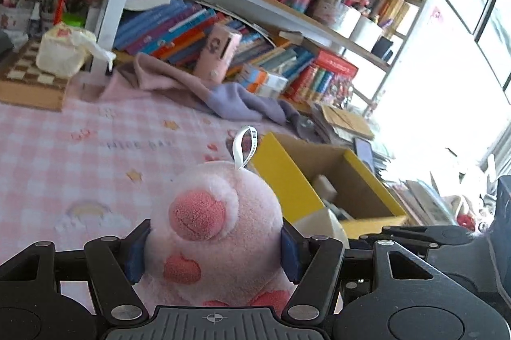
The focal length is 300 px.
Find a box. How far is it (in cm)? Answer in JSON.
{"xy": [279, 171], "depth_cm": 47.4}
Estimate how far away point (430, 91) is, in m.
1.515
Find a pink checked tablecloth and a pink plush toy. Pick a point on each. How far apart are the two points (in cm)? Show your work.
Pink checked tablecloth: at (53, 164), depth: about 40.6 cm
Pink plush toy: at (215, 228), depth: about 10.8 cm
Gap in the image plane: about 24.5 cm
Depth gap = 40.6 - 10.8 = 29.8 cm
Total distance = sqrt(gap in the image plane^2 + depth gap^2) = sqrt(24.5^2 + 29.8^2) = 38.6 cm
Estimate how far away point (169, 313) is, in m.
0.059
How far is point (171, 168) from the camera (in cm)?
51.7
